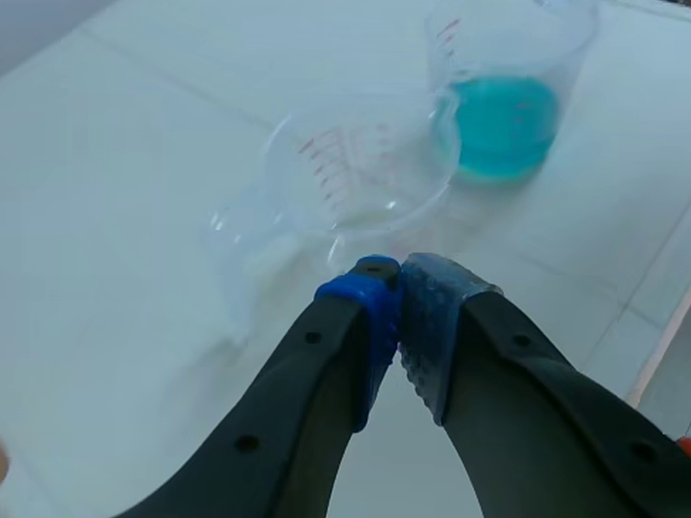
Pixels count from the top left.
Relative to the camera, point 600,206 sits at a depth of 34.2 cm.
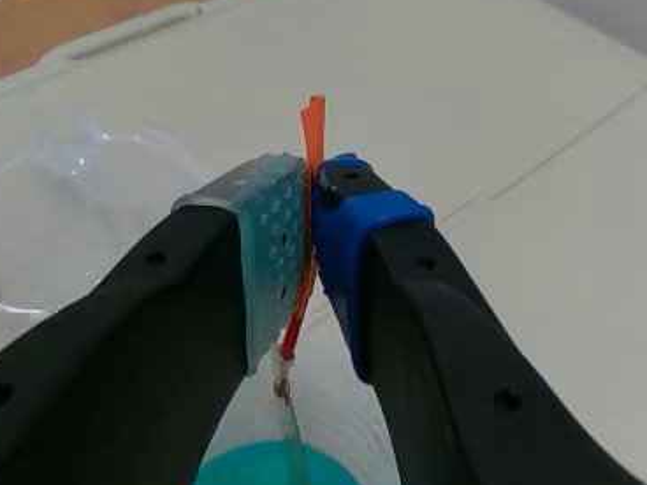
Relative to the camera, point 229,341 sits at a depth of 10.3 cm.
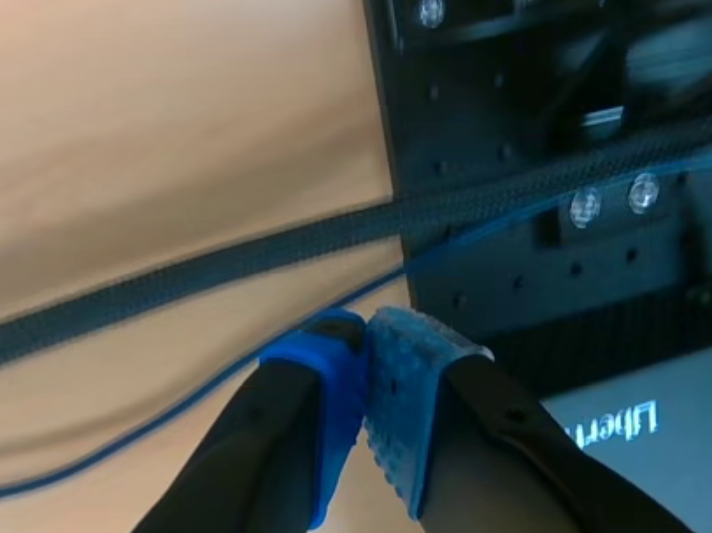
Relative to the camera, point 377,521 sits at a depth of 32.7 cm.
